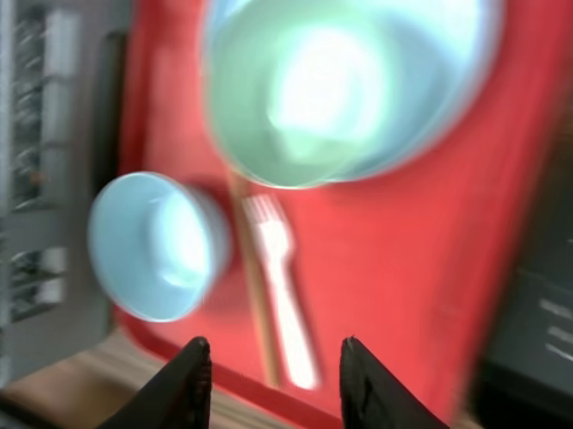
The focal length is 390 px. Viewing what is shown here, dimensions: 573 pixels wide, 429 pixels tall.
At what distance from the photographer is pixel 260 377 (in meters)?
0.330

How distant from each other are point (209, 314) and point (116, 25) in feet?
0.842

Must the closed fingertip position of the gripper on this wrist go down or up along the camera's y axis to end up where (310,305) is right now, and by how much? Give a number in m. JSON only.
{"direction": "down", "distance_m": 0.036}

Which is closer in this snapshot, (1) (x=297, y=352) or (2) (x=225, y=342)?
(1) (x=297, y=352)

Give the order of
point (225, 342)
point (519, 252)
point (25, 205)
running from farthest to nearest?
point (225, 342)
point (25, 205)
point (519, 252)

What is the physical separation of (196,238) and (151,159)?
83mm

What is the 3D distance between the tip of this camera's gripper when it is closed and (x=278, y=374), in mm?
248

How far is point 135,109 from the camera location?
329 millimetres

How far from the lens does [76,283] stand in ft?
1.154

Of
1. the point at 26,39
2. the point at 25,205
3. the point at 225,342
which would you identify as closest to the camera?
the point at 26,39

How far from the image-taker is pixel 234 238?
1.046 feet

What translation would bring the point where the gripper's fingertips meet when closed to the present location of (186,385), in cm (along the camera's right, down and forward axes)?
(-1.5, -0.3, -2.4)

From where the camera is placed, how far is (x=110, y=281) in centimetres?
31.8

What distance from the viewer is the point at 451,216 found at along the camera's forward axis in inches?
9.95

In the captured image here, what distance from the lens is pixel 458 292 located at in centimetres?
25.8

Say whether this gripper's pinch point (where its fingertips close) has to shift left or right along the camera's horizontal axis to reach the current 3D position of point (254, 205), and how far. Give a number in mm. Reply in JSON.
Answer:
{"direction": "left", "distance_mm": 22}

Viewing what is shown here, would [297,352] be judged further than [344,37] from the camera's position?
Yes

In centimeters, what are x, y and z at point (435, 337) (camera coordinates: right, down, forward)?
(10.2, 8.5, 26.9)

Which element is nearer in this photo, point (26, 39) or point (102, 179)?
point (26, 39)

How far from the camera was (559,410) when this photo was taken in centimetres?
24.7

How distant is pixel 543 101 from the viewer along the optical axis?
0.221 metres

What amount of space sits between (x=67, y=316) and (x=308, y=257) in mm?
236

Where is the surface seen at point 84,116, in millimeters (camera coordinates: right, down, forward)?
(-167, -81, 312)

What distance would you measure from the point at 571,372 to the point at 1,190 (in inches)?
15.78

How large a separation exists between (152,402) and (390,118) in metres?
0.232

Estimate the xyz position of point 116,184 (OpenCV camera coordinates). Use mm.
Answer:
(-132, -23, 295)

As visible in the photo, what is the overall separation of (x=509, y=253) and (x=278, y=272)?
158 millimetres
